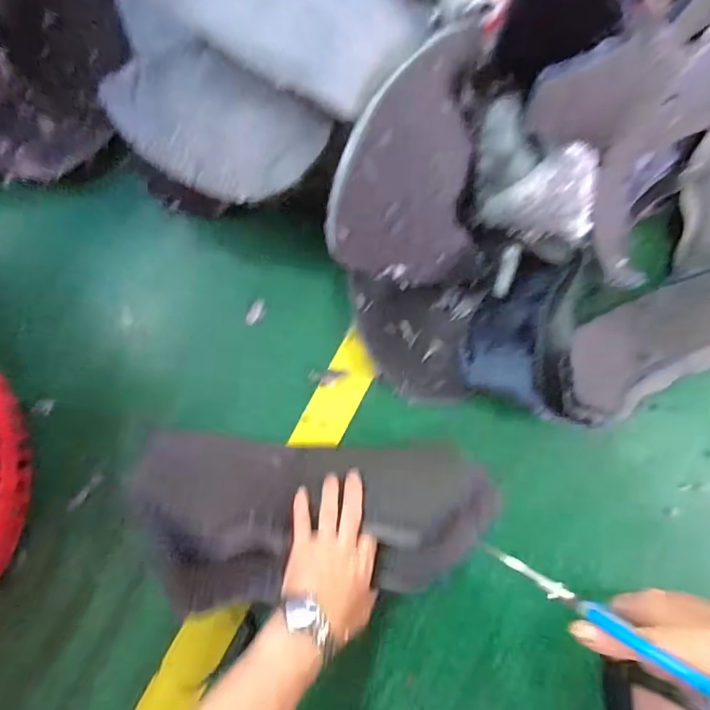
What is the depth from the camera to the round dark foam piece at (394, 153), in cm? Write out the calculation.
Edges: (442, 29), (432, 284)
Physical size parallel to the image plane ≈ 22.5 cm
Apparent size = sqrt((442 - 432)^2 + (284 - 29)^2) = 255 px
Focal length ≈ 470 px
Depth = focal length * physical size / apparent size = 470 * 22.5 / 255 = 41.5 cm
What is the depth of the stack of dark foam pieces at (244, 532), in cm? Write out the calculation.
Edges: (127, 506), (498, 506)
Physical size parallel to the image plane ≈ 34.3 cm
Apparent size = 498 - 127 = 371 px
Depth = focal length * physical size / apparent size = 470 * 34.3 / 371 = 43.5 cm
